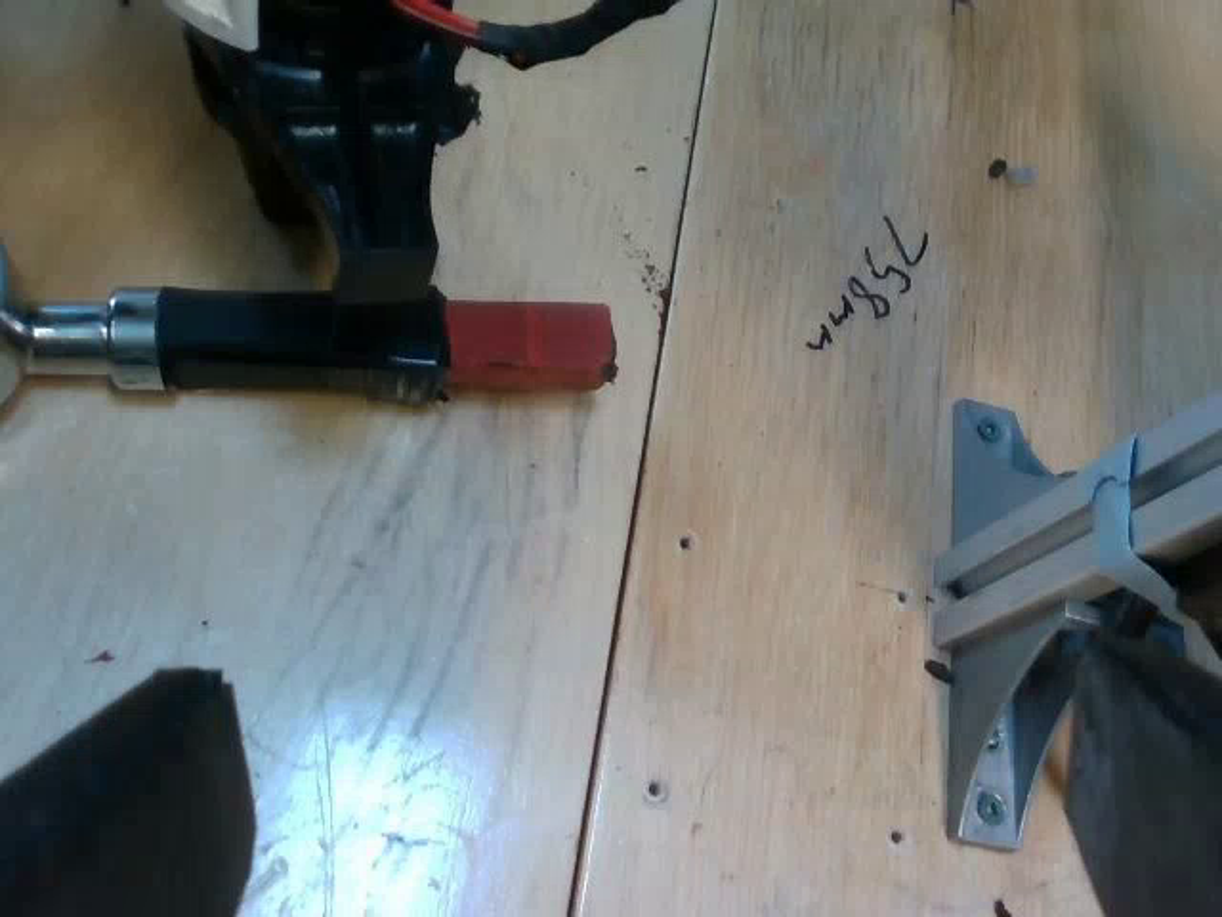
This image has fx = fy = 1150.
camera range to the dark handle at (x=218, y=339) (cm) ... 29.7
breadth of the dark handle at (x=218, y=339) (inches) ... 1.0
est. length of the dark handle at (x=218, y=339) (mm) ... 71
